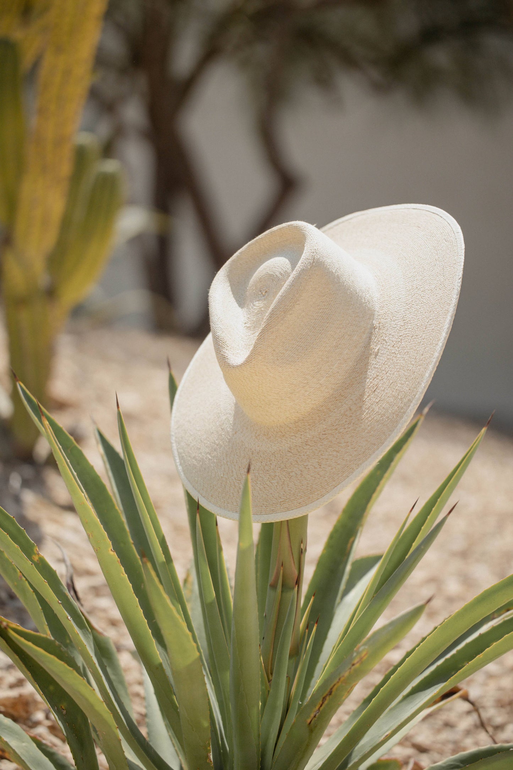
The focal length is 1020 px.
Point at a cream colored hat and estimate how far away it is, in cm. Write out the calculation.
Position in the image: (315, 357)
Edges: (201, 503), (432, 207)
Span in the image = sqrt((432 - 201)**2 + (503 - 207)**2) = 375 px
Real span ~ 34.1 cm
Distance from the camera = focal length * real span / span in the image = 1020 * 34.1 / 375 = 92.8 cm
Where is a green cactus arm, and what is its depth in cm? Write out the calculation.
Position in the image: (88, 239)
Edges: (60, 313), (117, 162)
Span in the image = sqrt((117 - 60)**2 + (313 - 162)**2) = 161 px
Real span ~ 32.7 cm
Distance from the camera = focal length * real span / span in the image = 1020 * 32.7 / 161 = 207.2 cm
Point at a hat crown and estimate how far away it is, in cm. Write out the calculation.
Position in the image: (289, 320)
Edges: (263, 423), (314, 228)
Span in the image = sqrt((314 - 263)**2 + (423 - 228)**2) = 202 px
Real span ~ 18.1 cm
Distance from the camera = focal length * real span / span in the image = 1020 * 18.1 / 202 = 91.4 cm
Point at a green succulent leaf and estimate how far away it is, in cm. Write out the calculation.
Position in the image: (347, 542)
Edges: (307, 683), (421, 415)
Span in the image = sqrt((421 - 307)**2 + (683 - 415)**2) = 291 px
Real span ~ 32.2 cm
Distance from the camera = focal length * real span / span in the image = 1020 * 32.2 / 291 = 112.9 cm
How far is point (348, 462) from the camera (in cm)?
89.3
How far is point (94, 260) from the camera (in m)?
2.073
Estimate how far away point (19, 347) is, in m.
1.936
